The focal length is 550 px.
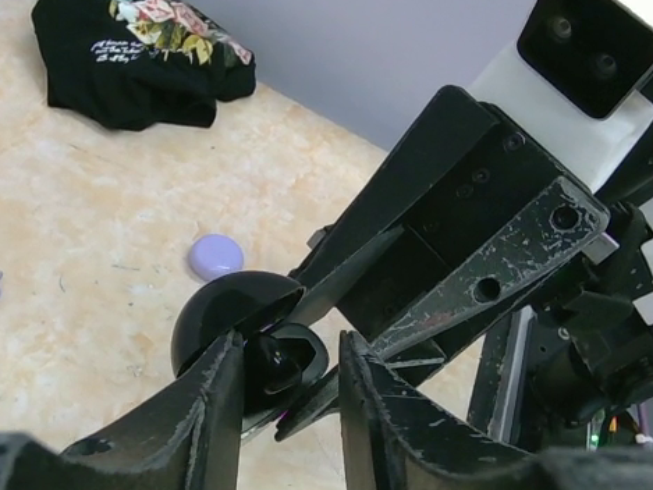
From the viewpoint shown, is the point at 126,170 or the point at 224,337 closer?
the point at 224,337

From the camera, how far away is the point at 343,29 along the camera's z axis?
2.346 feet

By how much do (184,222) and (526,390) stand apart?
0.369 metres

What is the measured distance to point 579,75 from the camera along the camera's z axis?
7.23 inches

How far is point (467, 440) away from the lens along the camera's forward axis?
3.03 inches

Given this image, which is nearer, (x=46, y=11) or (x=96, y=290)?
(x=96, y=290)

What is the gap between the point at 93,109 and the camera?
0.563 meters

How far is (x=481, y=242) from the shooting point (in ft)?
0.655

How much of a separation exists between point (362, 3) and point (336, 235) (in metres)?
0.585

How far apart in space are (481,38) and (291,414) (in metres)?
0.613

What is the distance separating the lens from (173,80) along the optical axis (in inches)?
22.78

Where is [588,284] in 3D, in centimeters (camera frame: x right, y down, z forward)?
(13.9, 2.2, 29.8)

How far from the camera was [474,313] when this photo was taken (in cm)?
17.5

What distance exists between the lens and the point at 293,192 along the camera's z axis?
2.014 ft

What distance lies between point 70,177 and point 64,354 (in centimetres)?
19.5

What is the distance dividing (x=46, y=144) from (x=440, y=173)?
475 mm

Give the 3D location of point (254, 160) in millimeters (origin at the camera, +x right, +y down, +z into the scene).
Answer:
(-84, -96, 627)

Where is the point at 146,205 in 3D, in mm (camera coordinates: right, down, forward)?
(-176, -39, 523)

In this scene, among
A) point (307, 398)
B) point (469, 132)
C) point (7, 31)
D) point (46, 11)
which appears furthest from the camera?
point (7, 31)

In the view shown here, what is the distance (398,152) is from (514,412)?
398 mm

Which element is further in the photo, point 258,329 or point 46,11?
point 46,11

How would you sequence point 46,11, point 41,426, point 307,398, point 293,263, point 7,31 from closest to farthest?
point 307,398 < point 41,426 < point 293,263 < point 46,11 < point 7,31

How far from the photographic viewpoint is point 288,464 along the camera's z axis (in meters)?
0.403
